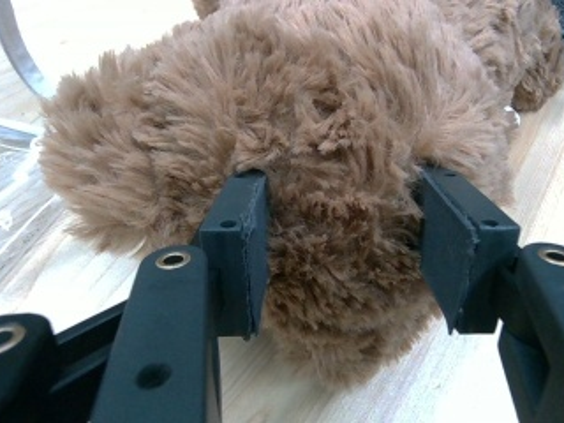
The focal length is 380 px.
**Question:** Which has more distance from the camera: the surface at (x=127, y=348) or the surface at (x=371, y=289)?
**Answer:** the surface at (x=371, y=289)

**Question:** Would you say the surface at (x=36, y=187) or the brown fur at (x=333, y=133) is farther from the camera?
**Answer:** the surface at (x=36, y=187)

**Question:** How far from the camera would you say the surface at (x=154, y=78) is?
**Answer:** 114 millimeters

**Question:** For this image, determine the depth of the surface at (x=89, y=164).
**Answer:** 120 millimeters

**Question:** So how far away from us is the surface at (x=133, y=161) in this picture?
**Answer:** 114 millimeters

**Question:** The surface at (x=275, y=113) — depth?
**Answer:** 104 millimeters

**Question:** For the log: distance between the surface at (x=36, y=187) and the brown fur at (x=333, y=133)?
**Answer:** 189 millimeters

